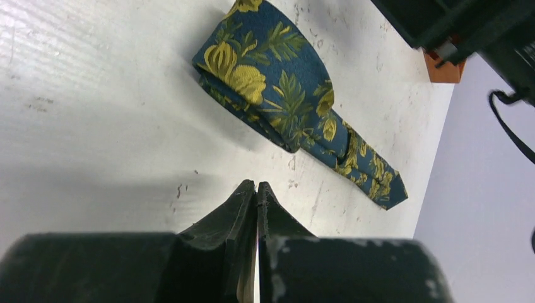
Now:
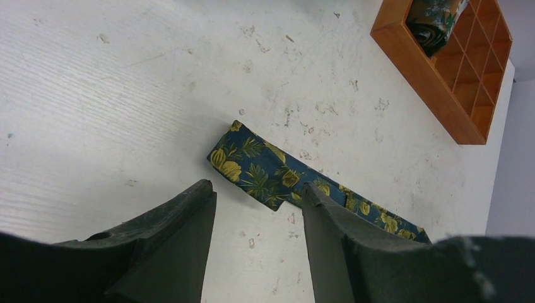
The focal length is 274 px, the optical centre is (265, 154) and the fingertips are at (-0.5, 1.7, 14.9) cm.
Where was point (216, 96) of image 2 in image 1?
out of view
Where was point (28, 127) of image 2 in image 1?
out of view
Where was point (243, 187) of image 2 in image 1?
[265, 114]
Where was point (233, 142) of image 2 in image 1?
[248, 32]
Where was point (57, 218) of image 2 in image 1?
out of view
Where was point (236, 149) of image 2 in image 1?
[256, 43]
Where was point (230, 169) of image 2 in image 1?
[247, 80]
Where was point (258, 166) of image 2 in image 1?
[293, 77]
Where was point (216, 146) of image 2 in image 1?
[212, 39]
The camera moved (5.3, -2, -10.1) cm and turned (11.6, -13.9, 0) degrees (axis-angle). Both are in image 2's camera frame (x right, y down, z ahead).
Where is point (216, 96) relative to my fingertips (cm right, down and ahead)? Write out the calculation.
Same point in image 1: out of view, so can't triangulate
Estimated depth ~ 27.5 cm
Right of the camera = (x - centre x) * depth / focal length = (216 - 265) * 27.5 / 274 = -4.9 cm
Down from the camera = (y - centre y) * depth / focal length = (96 - 154) * 27.5 / 274 = -5.8 cm
Offset = (right, down, depth) - fingertips = (-4.9, -5.8, 27.5) - (-0.5, 1.7, 14.9) = (-4.4, -7.5, 12.6) cm
Between the fingers? no
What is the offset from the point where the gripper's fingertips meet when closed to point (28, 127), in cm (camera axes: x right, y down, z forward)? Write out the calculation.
Same point in image 1: out of view, so can't triangulate
Estimated depth ~ 19.7 cm
Right of the camera ~ -17.3 cm
Down from the camera ~ -2.0 cm
Offset = (right, down, depth) - fingertips = (-17.3, -2.0, 19.7) - (-0.5, 1.7, 14.9) = (-16.8, -3.7, 4.8) cm
Between the fingers? no
